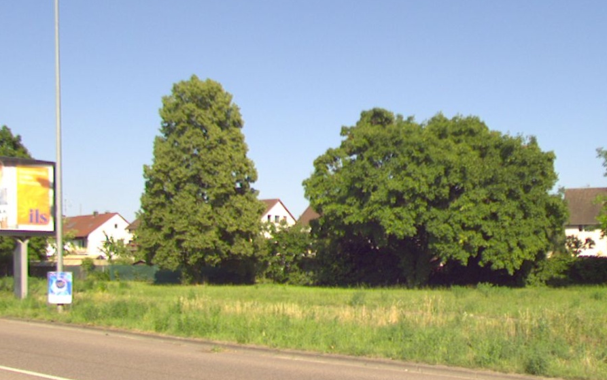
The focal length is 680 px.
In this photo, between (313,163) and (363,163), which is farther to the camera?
(313,163)

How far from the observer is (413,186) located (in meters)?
34.2

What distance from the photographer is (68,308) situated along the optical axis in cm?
2112

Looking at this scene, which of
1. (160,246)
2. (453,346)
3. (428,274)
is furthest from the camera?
(160,246)

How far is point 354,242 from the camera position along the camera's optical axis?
149ft

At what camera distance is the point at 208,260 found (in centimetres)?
4728

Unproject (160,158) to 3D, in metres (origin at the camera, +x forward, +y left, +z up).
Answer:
(48.68, 9.92, 2.08)

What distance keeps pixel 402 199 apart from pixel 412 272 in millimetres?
5541

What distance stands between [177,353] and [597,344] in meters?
7.56

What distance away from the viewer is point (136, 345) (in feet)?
46.0

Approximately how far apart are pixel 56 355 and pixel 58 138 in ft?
32.1

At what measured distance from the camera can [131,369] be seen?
33.7ft

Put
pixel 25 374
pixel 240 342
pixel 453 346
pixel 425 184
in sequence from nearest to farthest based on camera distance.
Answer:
pixel 25 374 < pixel 453 346 < pixel 240 342 < pixel 425 184

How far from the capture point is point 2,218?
2557cm

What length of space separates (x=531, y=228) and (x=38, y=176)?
24492mm

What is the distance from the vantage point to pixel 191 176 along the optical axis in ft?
160

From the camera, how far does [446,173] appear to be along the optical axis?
35.1 meters

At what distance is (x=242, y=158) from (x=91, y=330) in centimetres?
3411

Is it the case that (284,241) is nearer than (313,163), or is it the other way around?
(313,163)

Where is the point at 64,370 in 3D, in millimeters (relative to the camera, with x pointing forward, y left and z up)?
(10118, 3531, -2606)

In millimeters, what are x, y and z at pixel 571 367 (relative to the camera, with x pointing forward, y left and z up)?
(8914, -3678, -2351)

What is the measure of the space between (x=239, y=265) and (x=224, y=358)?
41.7 meters

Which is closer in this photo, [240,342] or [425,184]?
[240,342]
